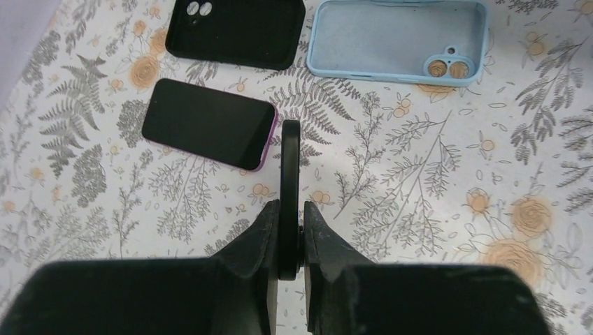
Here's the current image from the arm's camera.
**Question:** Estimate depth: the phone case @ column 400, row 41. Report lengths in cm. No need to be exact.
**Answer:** 27 cm

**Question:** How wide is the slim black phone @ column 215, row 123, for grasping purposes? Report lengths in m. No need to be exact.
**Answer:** 0.07 m

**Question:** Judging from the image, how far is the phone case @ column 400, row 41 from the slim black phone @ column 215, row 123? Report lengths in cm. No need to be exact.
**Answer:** 19 cm

